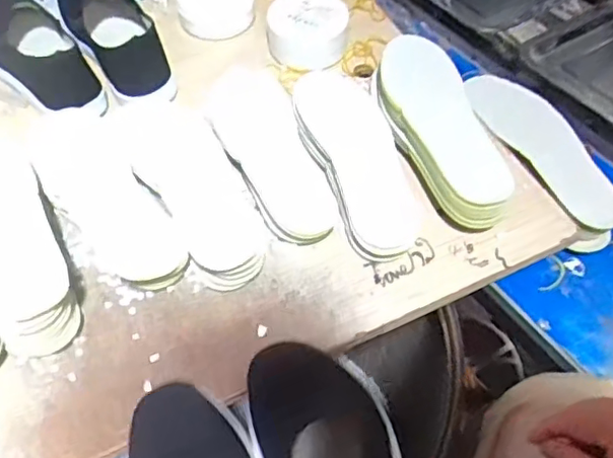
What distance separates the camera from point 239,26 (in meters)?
0.856

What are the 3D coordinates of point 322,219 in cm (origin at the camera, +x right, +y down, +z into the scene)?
(1.7, -1.0, 63.8)

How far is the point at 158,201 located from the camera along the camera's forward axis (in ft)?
1.970

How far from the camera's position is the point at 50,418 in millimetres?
531

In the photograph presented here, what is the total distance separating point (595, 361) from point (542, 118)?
319 millimetres

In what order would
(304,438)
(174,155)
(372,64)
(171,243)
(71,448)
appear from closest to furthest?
(304,438) → (71,448) → (171,243) → (174,155) → (372,64)

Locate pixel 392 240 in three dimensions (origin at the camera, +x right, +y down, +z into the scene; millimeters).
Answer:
(90, 12, 636)

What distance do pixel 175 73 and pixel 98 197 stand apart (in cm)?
23.5

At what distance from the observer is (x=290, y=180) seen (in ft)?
2.176

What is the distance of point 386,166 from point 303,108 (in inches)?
4.80

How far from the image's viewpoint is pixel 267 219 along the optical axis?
2.103 ft

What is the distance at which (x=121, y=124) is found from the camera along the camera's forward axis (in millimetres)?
698

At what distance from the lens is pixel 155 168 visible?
0.631 metres

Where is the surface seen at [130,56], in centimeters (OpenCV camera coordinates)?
(-21.3, -20.9, 73.5)

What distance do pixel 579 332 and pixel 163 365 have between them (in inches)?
16.72

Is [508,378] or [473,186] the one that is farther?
[508,378]

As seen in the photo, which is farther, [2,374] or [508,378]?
[508,378]

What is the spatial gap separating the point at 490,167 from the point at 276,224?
233 millimetres

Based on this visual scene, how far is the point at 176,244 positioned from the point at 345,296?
0.570 ft

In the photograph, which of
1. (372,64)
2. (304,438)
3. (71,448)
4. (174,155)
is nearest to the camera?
(304,438)

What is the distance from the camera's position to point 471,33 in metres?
0.956

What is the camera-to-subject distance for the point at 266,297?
1.971 ft

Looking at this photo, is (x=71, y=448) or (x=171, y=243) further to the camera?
(x=171, y=243)
